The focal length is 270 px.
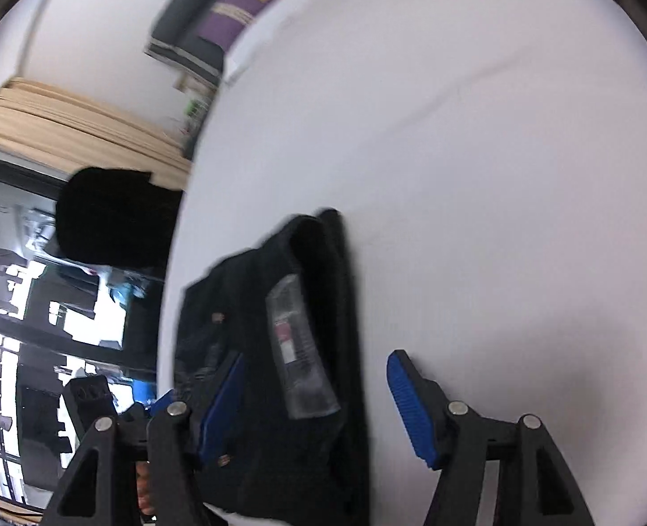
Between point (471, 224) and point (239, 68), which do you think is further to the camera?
point (239, 68)

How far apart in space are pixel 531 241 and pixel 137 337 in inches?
69.34

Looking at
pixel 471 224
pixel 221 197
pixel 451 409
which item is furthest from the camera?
pixel 221 197

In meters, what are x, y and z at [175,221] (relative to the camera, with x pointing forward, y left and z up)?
(1.342, 0.806, 0.239)

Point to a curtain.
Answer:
(70, 125)

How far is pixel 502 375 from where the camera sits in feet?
0.383

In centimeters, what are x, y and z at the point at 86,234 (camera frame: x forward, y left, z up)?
(102.0, 120.3, 17.6)

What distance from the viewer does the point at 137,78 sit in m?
1.367

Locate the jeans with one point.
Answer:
[270, 353]

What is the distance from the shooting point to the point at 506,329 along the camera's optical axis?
124 mm

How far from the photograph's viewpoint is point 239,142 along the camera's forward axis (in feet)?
1.787

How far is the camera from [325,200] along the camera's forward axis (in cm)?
26.8

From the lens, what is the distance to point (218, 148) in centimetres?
66.9

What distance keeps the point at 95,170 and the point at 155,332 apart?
3.403ft

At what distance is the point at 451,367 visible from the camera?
0.138m

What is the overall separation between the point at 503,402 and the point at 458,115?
0.695 ft

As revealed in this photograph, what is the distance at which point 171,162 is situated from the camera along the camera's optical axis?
1.634 m

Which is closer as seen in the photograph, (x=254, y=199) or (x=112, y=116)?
(x=254, y=199)

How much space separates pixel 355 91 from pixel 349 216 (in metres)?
0.192
